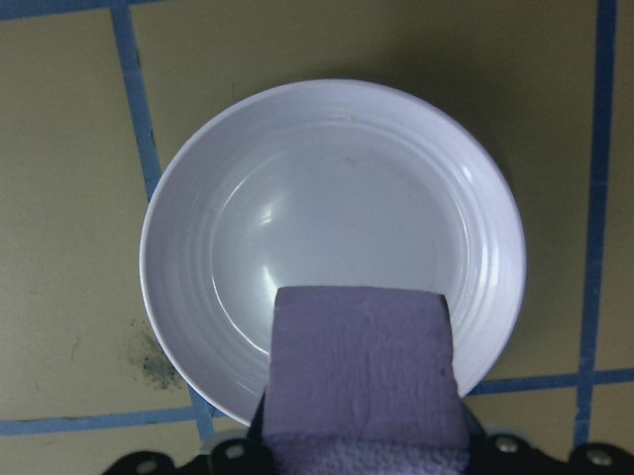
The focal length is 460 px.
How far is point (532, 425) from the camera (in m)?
0.290
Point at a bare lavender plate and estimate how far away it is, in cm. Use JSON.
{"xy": [327, 212], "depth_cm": 24.9}
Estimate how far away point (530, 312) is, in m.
0.268
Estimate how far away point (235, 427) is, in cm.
29.1
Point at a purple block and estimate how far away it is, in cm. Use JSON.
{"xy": [362, 371], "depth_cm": 12.6}
